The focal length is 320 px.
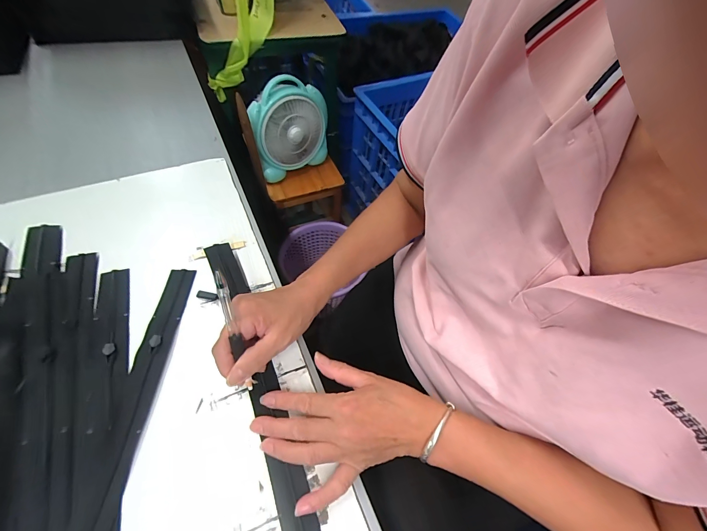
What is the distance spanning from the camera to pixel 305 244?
1.055 metres

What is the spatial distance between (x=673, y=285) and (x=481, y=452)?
0.211 meters

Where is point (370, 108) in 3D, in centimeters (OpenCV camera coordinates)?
(4.8, -44.0, 89.6)

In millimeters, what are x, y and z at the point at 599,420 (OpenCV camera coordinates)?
(163, 103, 212)

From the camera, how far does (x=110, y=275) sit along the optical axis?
383 mm

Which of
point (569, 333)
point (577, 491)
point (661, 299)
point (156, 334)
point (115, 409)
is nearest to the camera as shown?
point (661, 299)

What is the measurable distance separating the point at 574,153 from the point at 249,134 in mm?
681

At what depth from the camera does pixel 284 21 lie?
75.9cm

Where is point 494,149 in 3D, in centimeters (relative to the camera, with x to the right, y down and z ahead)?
(9.8, -8.0, 22.2)

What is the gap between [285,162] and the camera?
88.6 centimetres

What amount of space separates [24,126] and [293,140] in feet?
1.722

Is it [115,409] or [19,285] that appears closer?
[115,409]

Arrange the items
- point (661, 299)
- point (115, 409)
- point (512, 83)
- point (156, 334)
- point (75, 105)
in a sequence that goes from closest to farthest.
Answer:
point (661, 299)
point (512, 83)
point (115, 409)
point (156, 334)
point (75, 105)

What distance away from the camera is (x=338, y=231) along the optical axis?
3.507 ft

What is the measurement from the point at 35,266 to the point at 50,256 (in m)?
0.020

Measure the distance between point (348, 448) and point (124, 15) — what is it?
0.853m

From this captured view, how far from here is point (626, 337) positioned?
185 mm

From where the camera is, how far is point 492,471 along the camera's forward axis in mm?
284

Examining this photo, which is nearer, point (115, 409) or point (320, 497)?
point (320, 497)

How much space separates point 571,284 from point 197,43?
2.837 feet

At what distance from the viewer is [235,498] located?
28.2 centimetres

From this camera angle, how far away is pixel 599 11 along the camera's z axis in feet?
0.518
